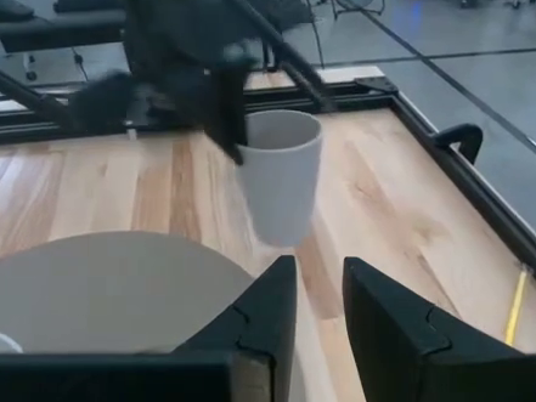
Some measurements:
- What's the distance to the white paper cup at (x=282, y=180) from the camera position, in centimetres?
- 33.2 centimetres.
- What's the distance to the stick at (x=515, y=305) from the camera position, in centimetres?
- 35.7 centimetres.
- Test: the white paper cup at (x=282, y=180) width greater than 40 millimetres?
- Yes.
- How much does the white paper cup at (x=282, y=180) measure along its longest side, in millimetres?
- 133 millimetres.
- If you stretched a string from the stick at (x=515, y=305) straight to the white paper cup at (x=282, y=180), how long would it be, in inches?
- 9.5 inches.
